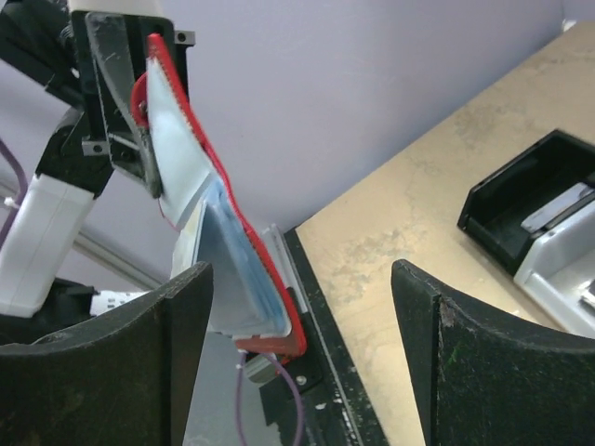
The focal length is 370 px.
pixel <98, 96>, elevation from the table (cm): 47
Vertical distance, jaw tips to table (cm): 39
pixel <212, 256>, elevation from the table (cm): 40
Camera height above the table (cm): 49
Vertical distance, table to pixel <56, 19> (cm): 52
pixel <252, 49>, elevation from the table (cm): 33
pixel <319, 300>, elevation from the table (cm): 0
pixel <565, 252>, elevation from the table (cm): 4
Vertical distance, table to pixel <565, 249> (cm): 4
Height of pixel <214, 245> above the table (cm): 41
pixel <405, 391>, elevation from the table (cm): 0
